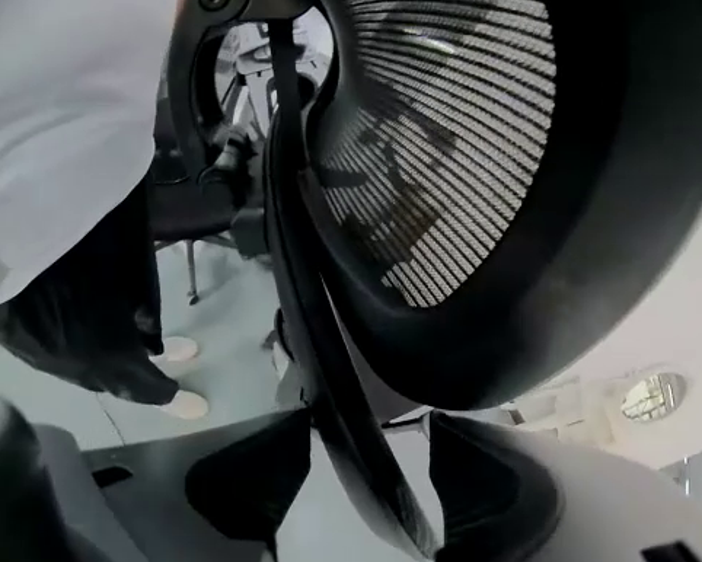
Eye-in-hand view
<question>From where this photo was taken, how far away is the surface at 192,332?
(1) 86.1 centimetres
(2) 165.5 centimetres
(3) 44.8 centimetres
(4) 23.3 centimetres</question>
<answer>(1) 86.1 centimetres</answer>
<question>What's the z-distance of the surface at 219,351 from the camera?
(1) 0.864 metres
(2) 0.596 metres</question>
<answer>(1) 0.864 metres</answer>
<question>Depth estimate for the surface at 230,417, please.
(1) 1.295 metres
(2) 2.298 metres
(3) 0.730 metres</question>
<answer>(3) 0.730 metres</answer>
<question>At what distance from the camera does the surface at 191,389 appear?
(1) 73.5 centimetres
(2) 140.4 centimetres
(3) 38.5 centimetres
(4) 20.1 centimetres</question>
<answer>(1) 73.5 centimetres</answer>
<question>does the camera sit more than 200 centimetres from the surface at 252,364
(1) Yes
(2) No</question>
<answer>(2) No</answer>
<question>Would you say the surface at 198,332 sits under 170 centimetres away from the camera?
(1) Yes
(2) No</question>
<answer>(1) Yes</answer>
